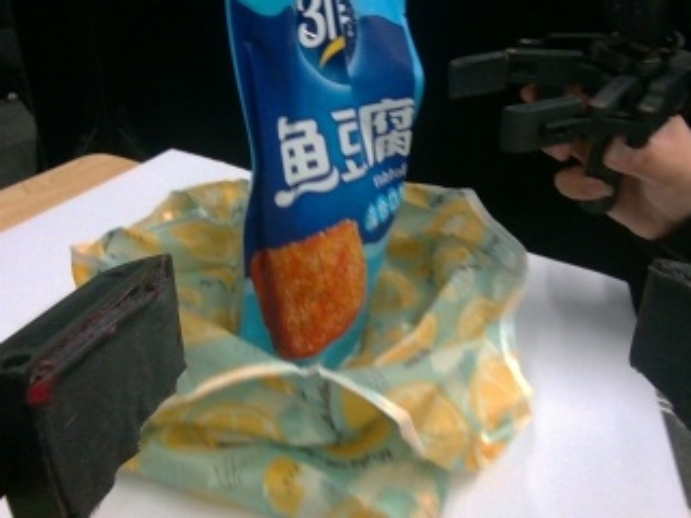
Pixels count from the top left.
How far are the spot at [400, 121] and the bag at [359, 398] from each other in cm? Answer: About 16.3 centimetres.
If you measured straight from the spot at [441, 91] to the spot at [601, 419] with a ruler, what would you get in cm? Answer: About 53.9 centimetres.
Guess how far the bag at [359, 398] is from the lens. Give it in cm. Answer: About 20.8 centimetres.
